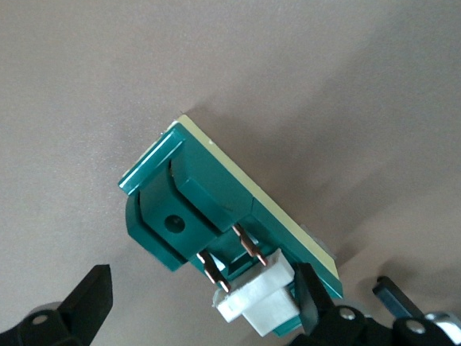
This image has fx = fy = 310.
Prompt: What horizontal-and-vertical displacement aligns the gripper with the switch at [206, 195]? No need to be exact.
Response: 0 cm to the right, then 5 cm up

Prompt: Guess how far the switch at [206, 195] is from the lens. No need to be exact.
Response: approx. 12 cm

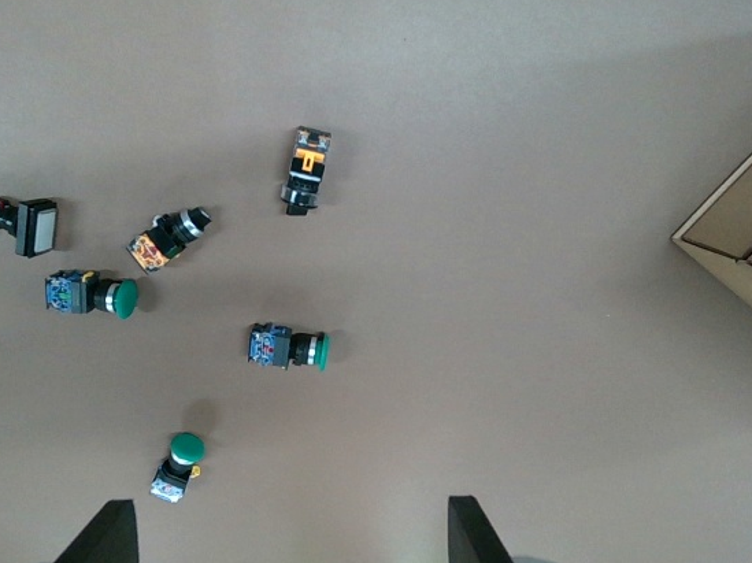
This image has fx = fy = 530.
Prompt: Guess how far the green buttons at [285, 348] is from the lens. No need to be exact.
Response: approx. 52 cm

